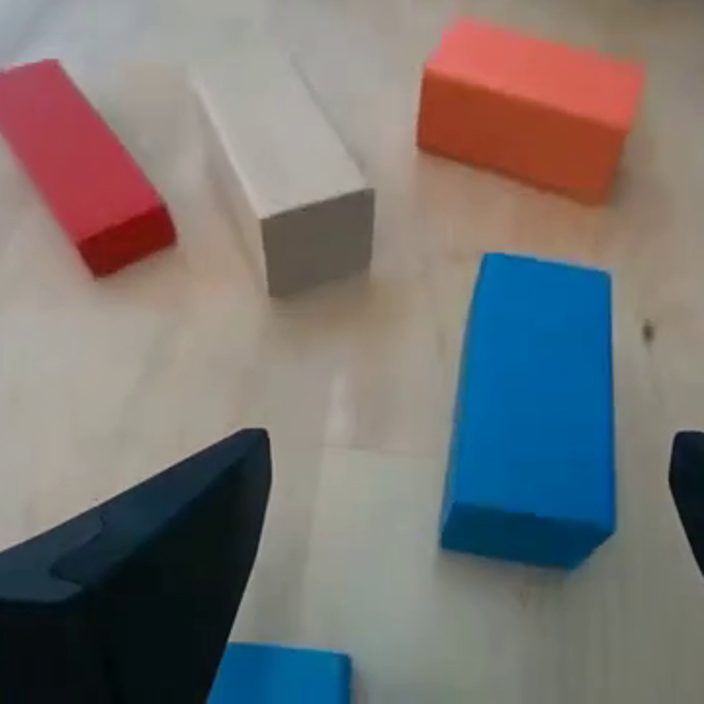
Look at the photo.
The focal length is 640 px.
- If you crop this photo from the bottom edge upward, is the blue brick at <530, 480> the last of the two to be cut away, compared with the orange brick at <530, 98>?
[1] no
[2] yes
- 1
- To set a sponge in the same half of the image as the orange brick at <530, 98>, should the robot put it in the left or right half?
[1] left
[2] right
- 2
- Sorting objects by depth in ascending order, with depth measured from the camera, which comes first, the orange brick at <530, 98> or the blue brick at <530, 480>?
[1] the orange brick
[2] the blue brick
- 2
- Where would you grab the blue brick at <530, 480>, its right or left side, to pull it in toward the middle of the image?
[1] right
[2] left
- 2
